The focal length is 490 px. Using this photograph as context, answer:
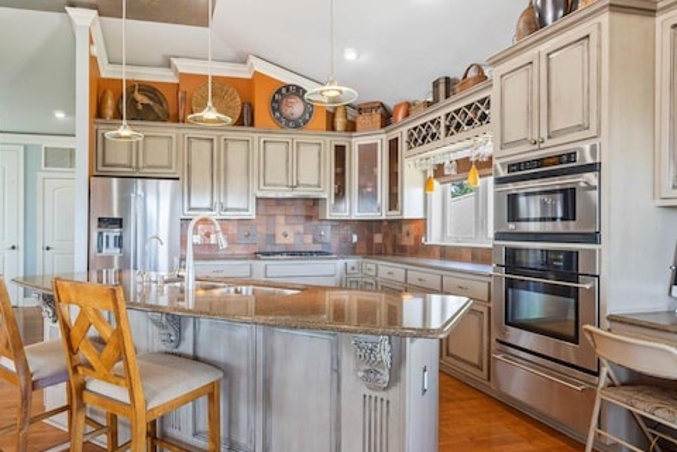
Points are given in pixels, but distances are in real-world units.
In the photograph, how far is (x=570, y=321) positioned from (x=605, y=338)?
1.55 ft

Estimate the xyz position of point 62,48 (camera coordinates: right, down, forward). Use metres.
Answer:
(-2.92, -1.87, 5.13)

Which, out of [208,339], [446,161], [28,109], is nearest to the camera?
[208,339]

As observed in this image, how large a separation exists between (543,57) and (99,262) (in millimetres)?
3834

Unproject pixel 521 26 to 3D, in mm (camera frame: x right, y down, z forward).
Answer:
(1092, -1194, 2987)

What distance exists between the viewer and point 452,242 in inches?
186

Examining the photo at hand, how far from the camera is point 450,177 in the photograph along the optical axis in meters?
4.64

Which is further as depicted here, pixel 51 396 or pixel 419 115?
pixel 419 115

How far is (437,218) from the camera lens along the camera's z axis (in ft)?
16.2

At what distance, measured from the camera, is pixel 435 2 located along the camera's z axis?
3.53m

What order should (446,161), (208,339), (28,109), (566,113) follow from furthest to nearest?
(28,109)
(446,161)
(566,113)
(208,339)

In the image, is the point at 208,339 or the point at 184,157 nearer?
the point at 208,339

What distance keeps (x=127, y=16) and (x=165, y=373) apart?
398cm

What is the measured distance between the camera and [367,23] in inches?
159

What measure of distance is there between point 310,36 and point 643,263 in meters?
3.31

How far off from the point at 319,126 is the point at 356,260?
1.54 meters

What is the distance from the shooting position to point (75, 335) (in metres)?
1.77

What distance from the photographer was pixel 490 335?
3.34 metres

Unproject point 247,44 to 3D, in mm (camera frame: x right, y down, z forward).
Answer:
(-927, -1836, 4978)

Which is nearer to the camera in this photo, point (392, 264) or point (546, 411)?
point (546, 411)

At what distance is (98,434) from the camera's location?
2.25 meters

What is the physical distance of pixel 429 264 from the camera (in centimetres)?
409

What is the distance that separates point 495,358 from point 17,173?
7126 mm
